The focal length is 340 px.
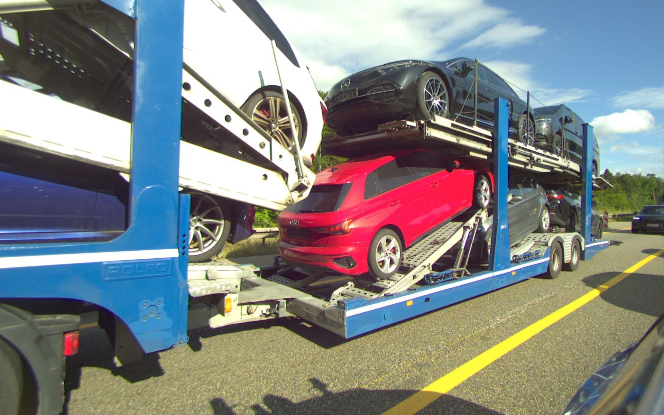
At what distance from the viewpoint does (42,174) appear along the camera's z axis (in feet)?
6.90

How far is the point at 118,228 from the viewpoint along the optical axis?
93.8 inches

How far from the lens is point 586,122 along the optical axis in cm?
864

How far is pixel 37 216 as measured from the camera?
2.09 m

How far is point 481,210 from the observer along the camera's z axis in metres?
5.51

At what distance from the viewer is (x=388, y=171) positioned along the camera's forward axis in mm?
4704

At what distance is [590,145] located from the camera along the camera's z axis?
28.2 ft

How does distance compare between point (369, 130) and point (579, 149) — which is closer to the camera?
point (369, 130)

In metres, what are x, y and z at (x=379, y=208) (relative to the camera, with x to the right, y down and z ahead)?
(0.66, 0.06, 4.36)

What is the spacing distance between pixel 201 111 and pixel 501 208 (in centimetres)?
480

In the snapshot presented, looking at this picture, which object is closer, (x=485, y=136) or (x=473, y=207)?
(x=485, y=136)

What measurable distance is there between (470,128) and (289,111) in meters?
3.13

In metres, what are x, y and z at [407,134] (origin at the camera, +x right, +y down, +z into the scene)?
(1.16, -0.96, 4.94)

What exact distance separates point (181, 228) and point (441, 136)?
3.51 metres

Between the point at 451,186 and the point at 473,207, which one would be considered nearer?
the point at 451,186

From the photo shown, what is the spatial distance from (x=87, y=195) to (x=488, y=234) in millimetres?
5724

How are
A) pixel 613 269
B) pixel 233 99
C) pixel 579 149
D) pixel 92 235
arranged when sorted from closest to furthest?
pixel 92 235 < pixel 233 99 < pixel 613 269 < pixel 579 149

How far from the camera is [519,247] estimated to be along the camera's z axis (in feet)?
21.7

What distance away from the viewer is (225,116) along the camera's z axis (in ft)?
8.61

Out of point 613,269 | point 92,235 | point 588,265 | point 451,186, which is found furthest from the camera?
point 588,265

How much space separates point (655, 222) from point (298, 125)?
2449cm

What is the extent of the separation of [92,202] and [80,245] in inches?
17.1

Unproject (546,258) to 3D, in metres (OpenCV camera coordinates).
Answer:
(4.25, 1.02, 6.66)
